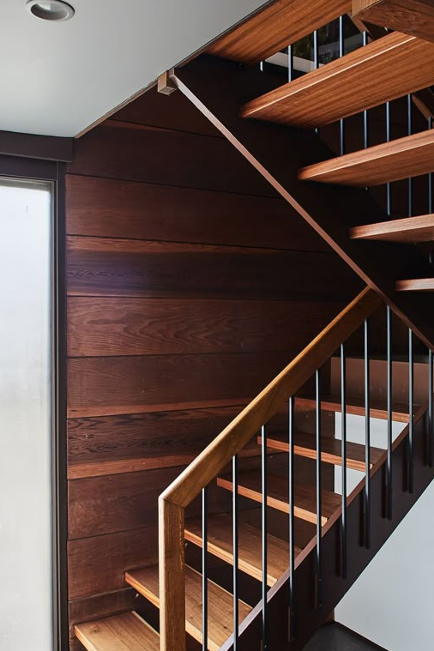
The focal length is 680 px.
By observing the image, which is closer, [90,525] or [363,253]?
[363,253]

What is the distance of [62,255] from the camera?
2.79 metres

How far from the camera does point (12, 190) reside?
9.07ft

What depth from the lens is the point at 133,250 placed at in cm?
294

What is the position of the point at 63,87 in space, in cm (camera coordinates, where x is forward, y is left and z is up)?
(219, 49, 75)

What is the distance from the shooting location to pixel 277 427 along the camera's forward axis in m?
3.35

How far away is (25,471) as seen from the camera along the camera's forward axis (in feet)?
9.11

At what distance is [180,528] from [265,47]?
143 cm

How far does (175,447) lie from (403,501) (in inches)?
41.2

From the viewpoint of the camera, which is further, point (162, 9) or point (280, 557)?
point (280, 557)

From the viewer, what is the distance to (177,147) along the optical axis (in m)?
3.07

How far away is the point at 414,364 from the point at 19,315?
1.67 metres

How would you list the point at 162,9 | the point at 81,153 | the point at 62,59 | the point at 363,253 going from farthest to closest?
the point at 81,153
the point at 363,253
the point at 62,59
the point at 162,9

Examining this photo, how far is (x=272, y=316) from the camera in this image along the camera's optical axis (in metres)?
3.34

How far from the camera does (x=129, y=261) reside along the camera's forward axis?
2934 millimetres

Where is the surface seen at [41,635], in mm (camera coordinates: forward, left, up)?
(2784, 726, -1282)

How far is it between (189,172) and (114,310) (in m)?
0.72

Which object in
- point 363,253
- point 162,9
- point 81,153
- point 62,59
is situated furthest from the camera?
point 81,153

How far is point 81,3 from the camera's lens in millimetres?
1621

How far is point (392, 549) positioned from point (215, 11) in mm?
2367

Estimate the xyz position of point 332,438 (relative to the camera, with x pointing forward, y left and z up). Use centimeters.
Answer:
(327, -56, -55)

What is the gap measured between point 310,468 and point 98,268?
1.49 m

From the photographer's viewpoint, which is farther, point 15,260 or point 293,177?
point 15,260
